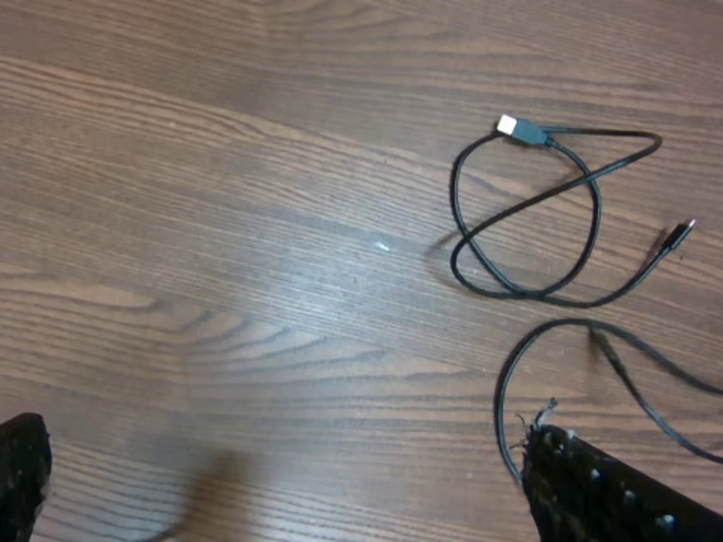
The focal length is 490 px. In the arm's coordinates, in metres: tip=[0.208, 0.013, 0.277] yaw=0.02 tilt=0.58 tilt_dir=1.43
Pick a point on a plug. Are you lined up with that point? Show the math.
Plug: at (518, 128)
Going straight down, the gripper lands at: (254, 359)
Gap right in the picture: about 0.215 m
Gap up in the picture: about 0.190 m
Picture right, in the arm's axes = (cos(yaw), sin(yaw)) = (cos(0.02), sin(0.02)) = (1.000, 0.020)
Picture up, in the arm's axes = (-sin(yaw), cos(yaw)) = (-0.020, 1.000)
Move = gap right * picture right + gap up * picture up = 0.215 * (1.000, 0.020) + 0.190 * (-0.020, 1.000) = (0.211, 0.194) m
Target = tip + move = (0.208, 0.013) + (0.211, 0.194) = (0.419, 0.207) m
Length of the move = sqrt(0.211^2 + 0.194^2) = 0.287 m
Lined up (within 0.02 m)? 0.287 >= 0.02, so no
